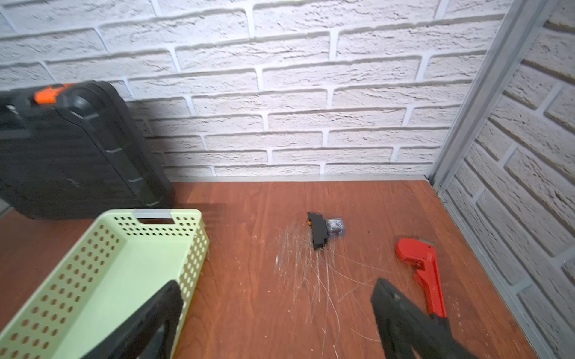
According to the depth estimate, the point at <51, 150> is 0.37 m from the camera.
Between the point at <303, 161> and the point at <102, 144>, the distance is 0.42 m.
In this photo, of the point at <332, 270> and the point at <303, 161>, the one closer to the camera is the point at <332, 270>.
